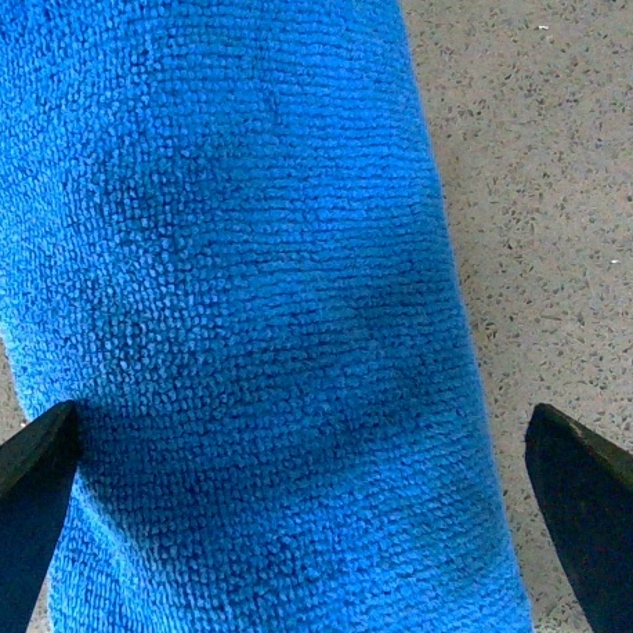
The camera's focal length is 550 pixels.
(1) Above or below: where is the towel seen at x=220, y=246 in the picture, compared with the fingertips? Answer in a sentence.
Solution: The towel seen at x=220, y=246 appears above the fingertips in the picture.
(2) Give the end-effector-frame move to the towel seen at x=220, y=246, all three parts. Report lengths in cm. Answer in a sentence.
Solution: The move is 1.3 cm left, 3.3 cm up and 0.6 cm forward.
